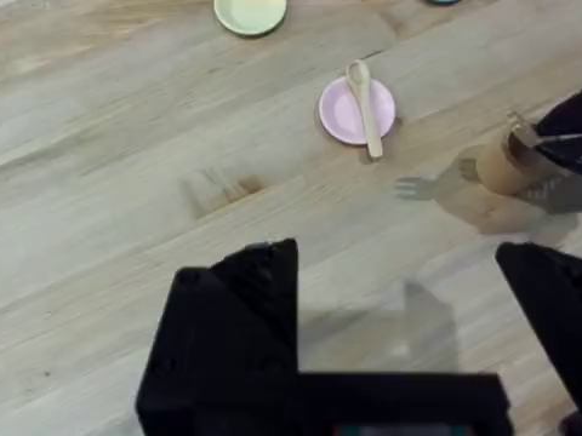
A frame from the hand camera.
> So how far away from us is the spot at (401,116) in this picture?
0.470 meters
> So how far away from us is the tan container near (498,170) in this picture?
0.416 meters
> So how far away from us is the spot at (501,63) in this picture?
0.488 meters
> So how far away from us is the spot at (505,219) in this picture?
0.442 meters
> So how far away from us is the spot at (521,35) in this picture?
0.497 meters
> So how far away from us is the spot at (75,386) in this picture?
0.399 meters
